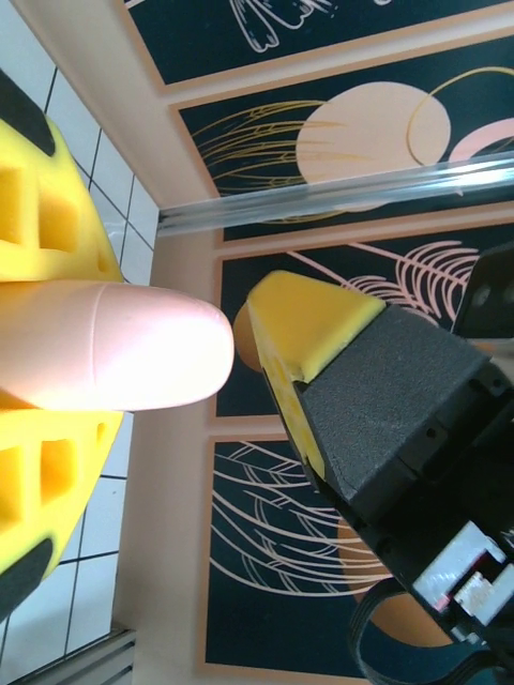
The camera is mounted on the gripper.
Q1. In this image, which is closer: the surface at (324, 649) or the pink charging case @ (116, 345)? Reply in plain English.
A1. That's the pink charging case @ (116, 345).

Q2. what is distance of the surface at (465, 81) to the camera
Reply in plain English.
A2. It's roughly 60.1 cm from the lens.

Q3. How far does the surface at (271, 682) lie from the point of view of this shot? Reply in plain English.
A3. I'd estimate 56.5 cm.

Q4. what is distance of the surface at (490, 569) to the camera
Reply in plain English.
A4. About 10.6 cm.

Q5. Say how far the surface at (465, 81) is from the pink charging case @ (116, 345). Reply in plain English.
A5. Around 73.2 cm.

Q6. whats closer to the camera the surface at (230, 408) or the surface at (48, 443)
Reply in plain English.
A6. The surface at (48, 443) is nearer the lens.

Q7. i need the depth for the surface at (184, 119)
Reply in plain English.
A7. Roughly 66.4 cm from the viewpoint.

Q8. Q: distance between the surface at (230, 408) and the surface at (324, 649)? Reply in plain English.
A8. Somewhere around 36.4 cm.

